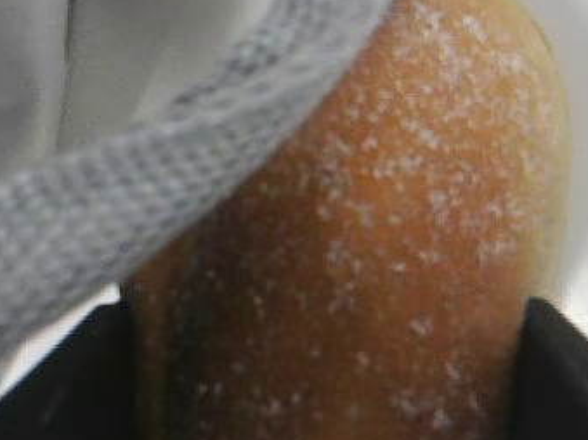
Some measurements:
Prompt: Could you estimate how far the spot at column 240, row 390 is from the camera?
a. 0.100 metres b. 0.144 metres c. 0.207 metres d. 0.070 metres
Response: a. 0.100 metres

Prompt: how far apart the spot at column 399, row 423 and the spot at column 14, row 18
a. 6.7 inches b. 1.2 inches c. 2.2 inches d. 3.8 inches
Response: d. 3.8 inches

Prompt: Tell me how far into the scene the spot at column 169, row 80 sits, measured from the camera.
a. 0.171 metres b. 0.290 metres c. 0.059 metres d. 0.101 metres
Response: a. 0.171 metres

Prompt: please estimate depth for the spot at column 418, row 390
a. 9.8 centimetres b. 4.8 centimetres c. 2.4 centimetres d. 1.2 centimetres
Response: a. 9.8 centimetres

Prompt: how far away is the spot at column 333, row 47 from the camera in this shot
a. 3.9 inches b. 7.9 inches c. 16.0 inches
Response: a. 3.9 inches

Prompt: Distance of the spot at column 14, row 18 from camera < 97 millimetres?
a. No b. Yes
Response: a. No

